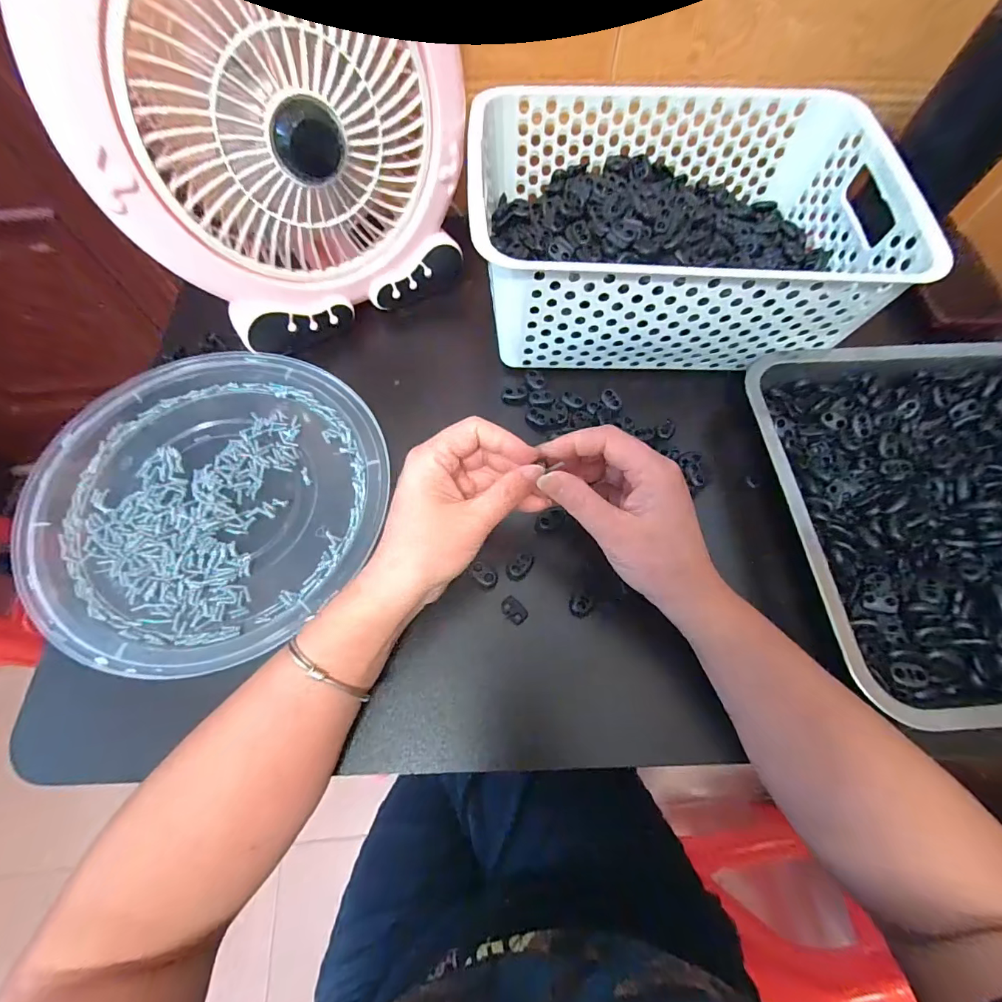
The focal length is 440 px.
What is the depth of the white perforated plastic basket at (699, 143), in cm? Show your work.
Opposite edges: (468, 228), (941, 228)
Physical span ~ 39.5 cm
Span in the image = 941 - 468 = 473 px
Distance = focal length * physical span / span in the image = 440 * 39.5 / 473 = 36.7 cm
